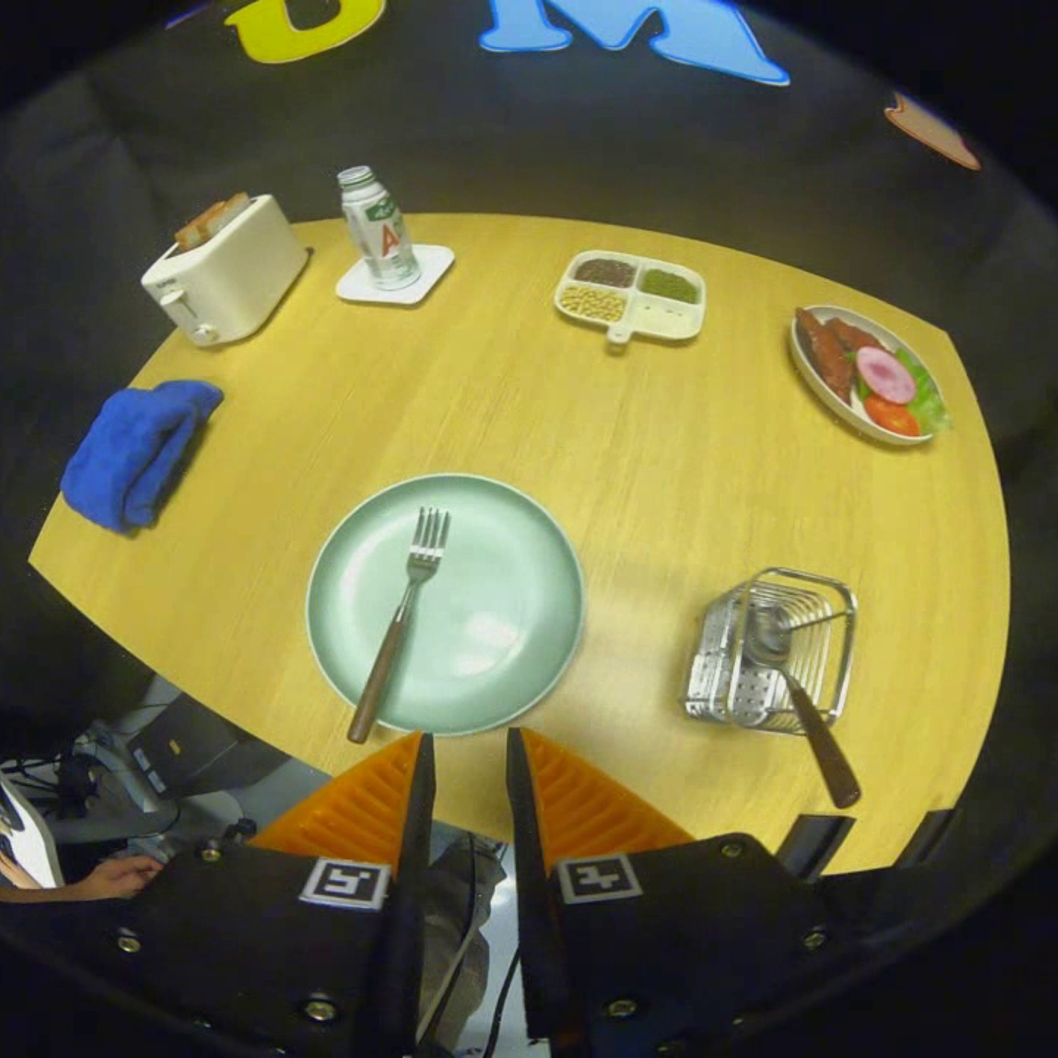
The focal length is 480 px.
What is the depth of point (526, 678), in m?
0.317
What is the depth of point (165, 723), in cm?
79.8
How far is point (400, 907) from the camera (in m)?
0.062
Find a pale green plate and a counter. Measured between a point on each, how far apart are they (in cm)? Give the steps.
Pale green plate: pixel (507, 588), depth ≈ 35.3 cm
Counter: pixel (656, 454), depth ≈ 37.8 cm
Offset across the image ≈ 18.1 cm
Depth offset = 37.8 - 35.3 = 2.5 cm
Straight-line distance = √(offset across the image² + depth offset²) = √(18.1² + 2.5²) = 18.3 cm
